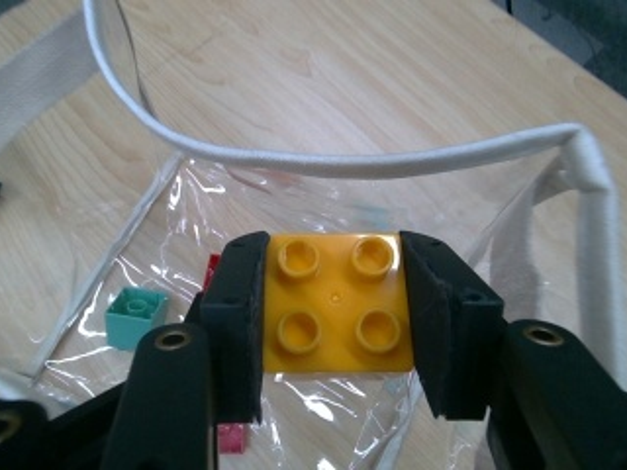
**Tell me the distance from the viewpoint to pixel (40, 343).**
29.4 centimetres

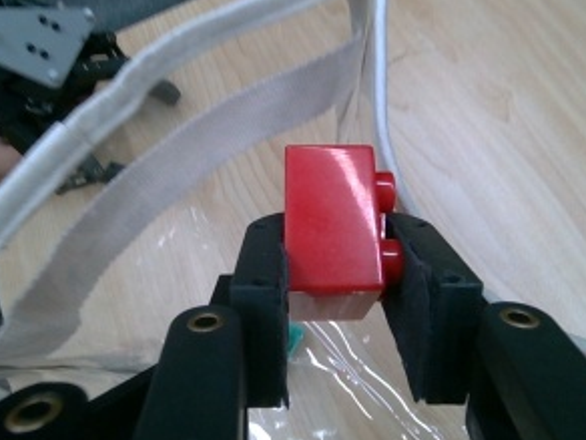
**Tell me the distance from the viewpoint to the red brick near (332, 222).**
9.8 centimetres

